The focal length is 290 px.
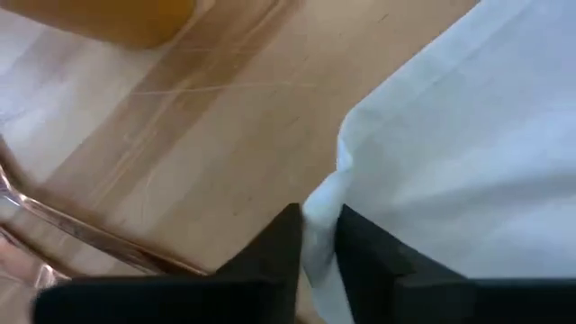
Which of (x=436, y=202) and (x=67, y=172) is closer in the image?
(x=436, y=202)

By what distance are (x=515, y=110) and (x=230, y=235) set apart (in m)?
0.114

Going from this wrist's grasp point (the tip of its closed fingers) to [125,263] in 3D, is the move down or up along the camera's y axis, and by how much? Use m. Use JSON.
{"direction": "down", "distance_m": 0.022}

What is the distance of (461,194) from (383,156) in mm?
29

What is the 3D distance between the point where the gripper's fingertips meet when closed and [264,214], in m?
0.021

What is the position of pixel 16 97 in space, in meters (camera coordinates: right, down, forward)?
(-0.118, -0.029, 0.124)

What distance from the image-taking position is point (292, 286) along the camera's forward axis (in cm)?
6.9

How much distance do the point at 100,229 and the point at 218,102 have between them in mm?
72

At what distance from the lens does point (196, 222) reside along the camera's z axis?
0.117 m

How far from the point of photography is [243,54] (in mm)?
115

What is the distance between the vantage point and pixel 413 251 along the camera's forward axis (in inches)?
2.72

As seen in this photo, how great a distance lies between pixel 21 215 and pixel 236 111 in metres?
0.103

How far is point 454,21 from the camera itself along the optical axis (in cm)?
10.8

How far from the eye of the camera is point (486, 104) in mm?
103

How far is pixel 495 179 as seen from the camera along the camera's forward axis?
0.099 meters

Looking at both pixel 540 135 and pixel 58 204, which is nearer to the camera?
pixel 540 135

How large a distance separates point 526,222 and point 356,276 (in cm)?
6.8

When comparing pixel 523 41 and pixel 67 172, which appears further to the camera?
pixel 67 172

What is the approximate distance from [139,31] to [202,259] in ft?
0.292

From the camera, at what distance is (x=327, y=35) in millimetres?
112

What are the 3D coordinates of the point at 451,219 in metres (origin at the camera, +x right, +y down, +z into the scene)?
(0.056, 0.019, 0.101)

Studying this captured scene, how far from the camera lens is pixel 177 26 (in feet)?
0.378

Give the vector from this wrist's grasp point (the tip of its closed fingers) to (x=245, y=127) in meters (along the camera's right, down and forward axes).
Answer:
(-0.028, -0.034, 0.006)

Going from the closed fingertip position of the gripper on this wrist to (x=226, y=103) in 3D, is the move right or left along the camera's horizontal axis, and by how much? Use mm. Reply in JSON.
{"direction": "left", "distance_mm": 36}

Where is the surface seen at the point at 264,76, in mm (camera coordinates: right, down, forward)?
(-10, -35, 115)
